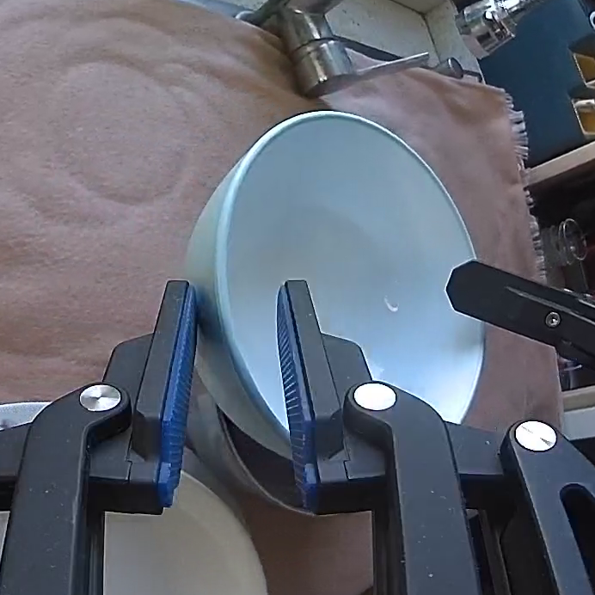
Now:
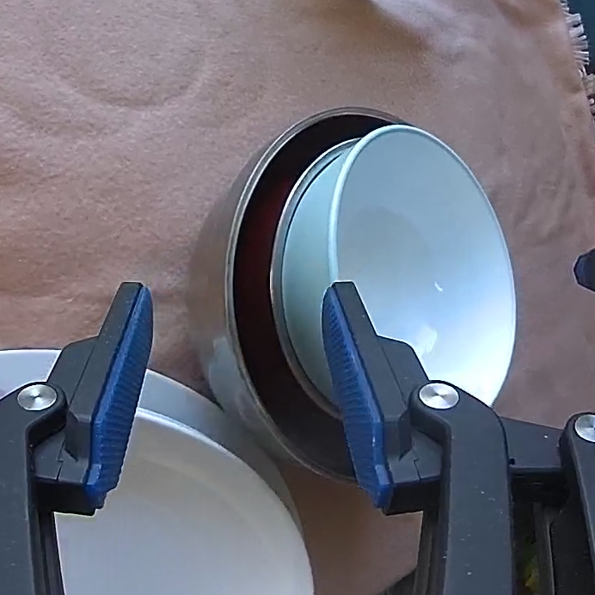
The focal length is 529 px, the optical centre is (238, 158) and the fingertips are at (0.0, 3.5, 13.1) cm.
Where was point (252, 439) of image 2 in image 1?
[217, 477]
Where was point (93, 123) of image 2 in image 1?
[96, 215]
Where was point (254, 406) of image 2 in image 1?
[226, 445]
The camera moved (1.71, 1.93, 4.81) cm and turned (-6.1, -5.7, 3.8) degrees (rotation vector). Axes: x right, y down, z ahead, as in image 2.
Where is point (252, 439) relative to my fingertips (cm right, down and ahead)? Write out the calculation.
Same point in image 1: (217, 477)
Lens distortion: significant, but it mostly cancels in the depth
Corrected for the turn = (217, 477) rotated by (6.1, 5.7, -3.8) degrees = (288, 404)
Shift in x = 288 - 252 = 36 px
Pixels from centre = 288 - 238 = 50 px
Depth = (focal length * move right - pixels from centre * move ahead) / shift = (529 * 1.71 - 50 * 4.81) / 36 = (904.59 - 240.5) / 36 = 664.09 / 36 = 18.4 cm
Right of the camera: about 0.5 cm
Down from the camera: about 10.8 cm
From the fingertips = (right, down, depth) - fingertips = (0.5, 10.8, 18.4) - (0.0, 3.5, 13.1) = (0.5, 7.3, 5.3) cm
Between the fingers? no
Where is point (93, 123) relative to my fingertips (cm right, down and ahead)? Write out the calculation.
Same point in image 1: (96, 215)
Lens distortion: small
Corrected for the turn = (96, 215) rotated by (6.1, 5.7, -3.8) degrees = (154, 165)
Shift in x = 154 - 93 = 61 px
Pixels from centre = 154 - 238 = -84 px
Depth = (focal length * move right - pixels from centre * move ahead) / shift = (529 * 1.71 - (-84) * 4.81) / 61 = (904.59 - (-404.04)) / 61 = 1308.63 / 61 = 21.5 cm
Right of the camera: about -6.1 cm
Down from the camera: about -1.5 cm
From the fingertips = (right, down, depth) - fingertips = (-6.1, -1.5, 21.5) - (0.0, 3.5, 13.1) = (-6.1, -5.0, 8.4) cm
Between the fingers? no
